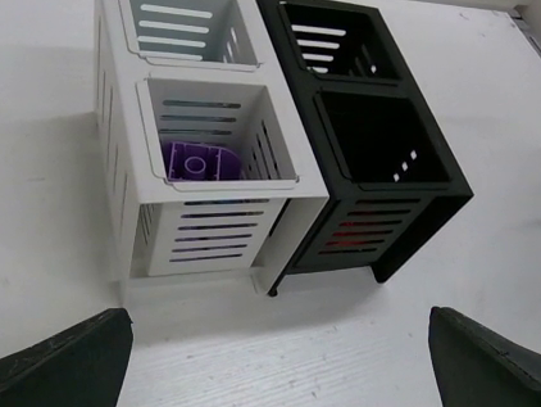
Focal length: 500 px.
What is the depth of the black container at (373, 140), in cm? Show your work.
Physical size ≈ 21.3 cm
Edges: (360, 7), (373, 271)
Size in pixels = √((373 - 360)² + (271 - 7)²) = 264 px
Distance from the camera = focal length · physical size / size in pixels = 500 · 21.3 / 264 = 40.3 cm
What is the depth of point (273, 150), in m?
0.312
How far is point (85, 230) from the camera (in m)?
0.368
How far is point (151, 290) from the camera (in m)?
0.362
